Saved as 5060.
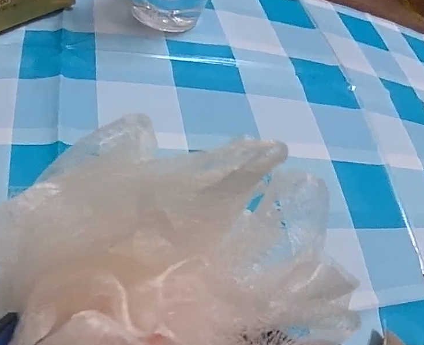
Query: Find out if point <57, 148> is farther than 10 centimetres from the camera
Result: yes
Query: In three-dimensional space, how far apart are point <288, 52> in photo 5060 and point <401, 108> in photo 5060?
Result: ~12.4 centimetres
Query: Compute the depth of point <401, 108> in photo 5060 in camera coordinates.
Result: ~38.9 centimetres
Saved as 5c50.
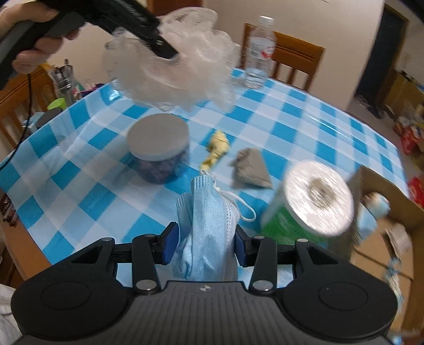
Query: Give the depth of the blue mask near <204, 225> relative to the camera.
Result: ~13.1 centimetres
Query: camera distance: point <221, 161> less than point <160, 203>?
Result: no
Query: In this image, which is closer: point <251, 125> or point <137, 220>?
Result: point <137, 220>
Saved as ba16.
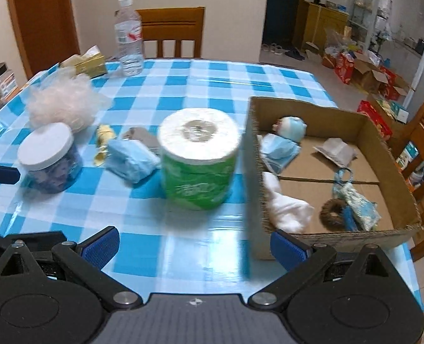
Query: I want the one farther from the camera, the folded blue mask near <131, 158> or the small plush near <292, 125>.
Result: the small plush
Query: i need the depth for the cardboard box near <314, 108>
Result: ~37.8 centimetres
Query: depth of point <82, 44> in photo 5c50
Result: ~77.6 centimetres
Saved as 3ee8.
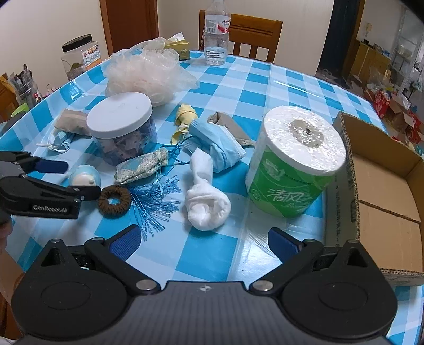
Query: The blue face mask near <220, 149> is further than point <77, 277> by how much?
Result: ~19.1 centimetres
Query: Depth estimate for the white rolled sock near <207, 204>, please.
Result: ~20.9 centimetres
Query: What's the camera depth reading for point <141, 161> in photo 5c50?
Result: ~27.3 centimetres
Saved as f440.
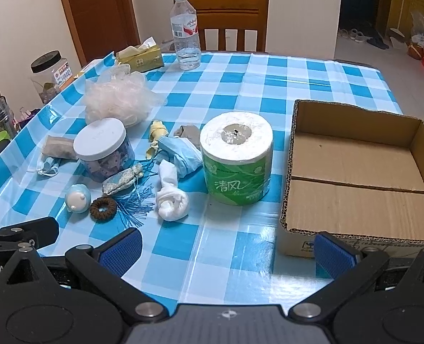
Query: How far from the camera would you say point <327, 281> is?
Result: ~29.4 centimetres
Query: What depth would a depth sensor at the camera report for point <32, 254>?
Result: ~8.1 centimetres
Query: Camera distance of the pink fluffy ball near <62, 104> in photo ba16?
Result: ~31.9 centimetres
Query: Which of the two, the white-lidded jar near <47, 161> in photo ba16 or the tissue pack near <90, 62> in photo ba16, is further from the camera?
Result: the tissue pack
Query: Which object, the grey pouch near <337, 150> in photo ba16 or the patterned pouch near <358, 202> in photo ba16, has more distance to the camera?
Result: the grey pouch
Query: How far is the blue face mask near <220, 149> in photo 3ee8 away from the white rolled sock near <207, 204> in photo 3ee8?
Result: ~7.8 centimetres
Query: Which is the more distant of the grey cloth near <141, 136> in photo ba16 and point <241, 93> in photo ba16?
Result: point <241, 93> in photo ba16
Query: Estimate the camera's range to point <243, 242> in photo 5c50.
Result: ~11.2 centimetres
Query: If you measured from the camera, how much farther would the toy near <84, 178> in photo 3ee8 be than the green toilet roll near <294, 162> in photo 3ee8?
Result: ~4.9 centimetres
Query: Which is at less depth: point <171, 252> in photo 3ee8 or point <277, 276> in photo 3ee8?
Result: point <277, 276> in photo 3ee8
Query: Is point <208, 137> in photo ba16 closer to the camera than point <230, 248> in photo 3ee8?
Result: no
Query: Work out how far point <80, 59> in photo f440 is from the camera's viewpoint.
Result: ~153.6 centimetres
